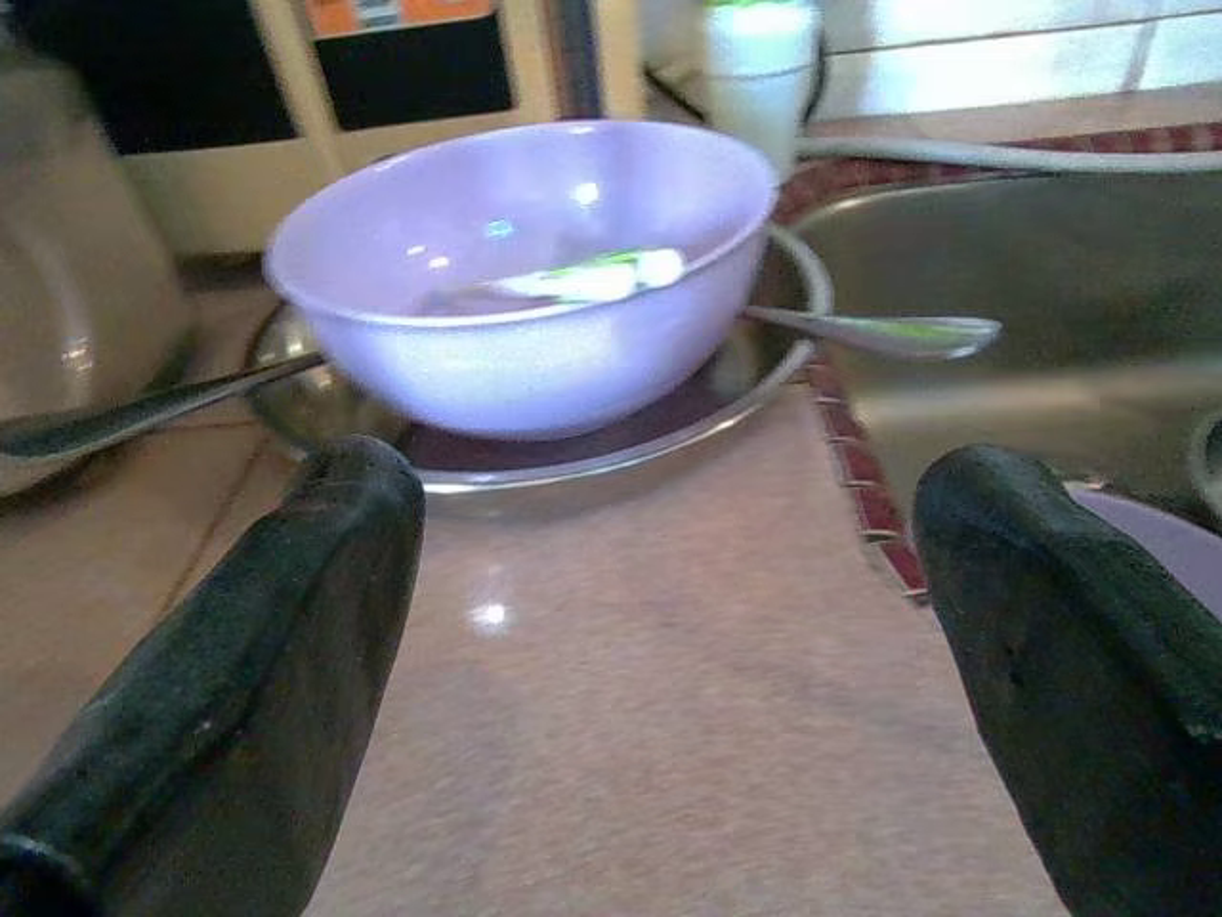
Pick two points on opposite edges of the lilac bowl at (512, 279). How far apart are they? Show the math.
Real size ≈ 12.5 cm
Endpoints: (270, 279), (753, 279)
Apparent size = 753 - 270 = 483 px
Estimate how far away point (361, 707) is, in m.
0.08
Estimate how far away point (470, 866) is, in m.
0.14
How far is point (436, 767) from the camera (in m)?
0.16
